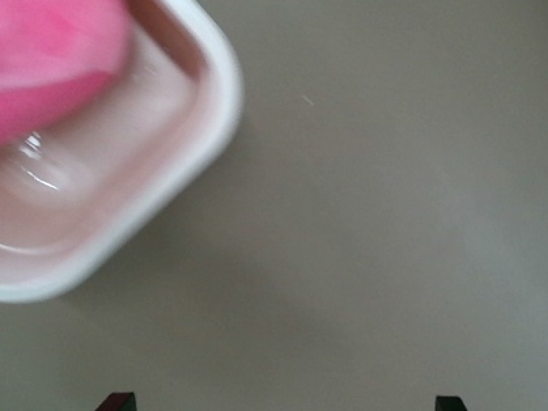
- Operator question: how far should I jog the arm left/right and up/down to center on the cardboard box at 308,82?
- This image doesn't seem to have a cardboard box in it.
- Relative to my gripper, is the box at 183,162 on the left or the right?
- Left.
